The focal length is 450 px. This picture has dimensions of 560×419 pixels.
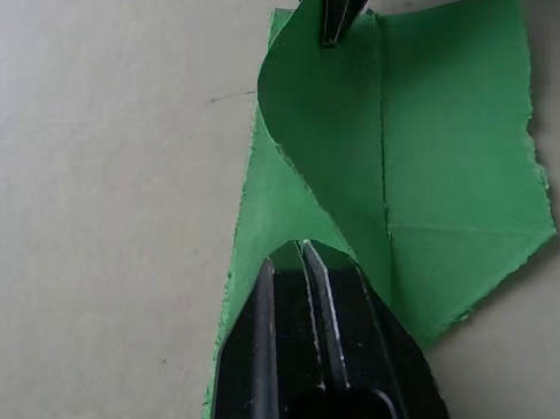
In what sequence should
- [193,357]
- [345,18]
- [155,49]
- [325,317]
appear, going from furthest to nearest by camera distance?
[155,49]
[345,18]
[193,357]
[325,317]

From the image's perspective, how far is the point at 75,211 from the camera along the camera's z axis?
11.6 centimetres

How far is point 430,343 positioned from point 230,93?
3.39 inches

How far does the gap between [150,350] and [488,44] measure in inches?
4.90

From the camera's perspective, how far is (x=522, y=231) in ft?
0.343

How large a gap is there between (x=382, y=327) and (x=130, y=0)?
0.469 feet

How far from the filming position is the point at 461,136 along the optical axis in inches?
4.77

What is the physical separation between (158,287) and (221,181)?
3.2 centimetres

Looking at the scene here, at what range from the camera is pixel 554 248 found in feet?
0.341

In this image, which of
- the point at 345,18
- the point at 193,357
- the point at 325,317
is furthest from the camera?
the point at 345,18

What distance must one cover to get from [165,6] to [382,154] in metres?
0.091

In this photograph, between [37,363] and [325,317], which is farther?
[37,363]

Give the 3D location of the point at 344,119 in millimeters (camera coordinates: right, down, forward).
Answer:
(18, -25, 127)

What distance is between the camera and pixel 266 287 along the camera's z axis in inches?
2.93

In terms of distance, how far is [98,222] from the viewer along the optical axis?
115 mm

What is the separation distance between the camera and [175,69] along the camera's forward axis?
139 millimetres

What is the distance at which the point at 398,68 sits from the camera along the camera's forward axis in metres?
0.137

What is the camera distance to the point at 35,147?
12.8cm

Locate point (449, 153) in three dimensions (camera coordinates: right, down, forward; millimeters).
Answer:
(43, -14, 119)

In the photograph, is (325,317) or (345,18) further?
(345,18)

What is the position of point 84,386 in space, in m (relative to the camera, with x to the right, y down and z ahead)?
(-0.042, 0.038, 0.095)

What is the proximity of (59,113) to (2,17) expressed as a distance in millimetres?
54
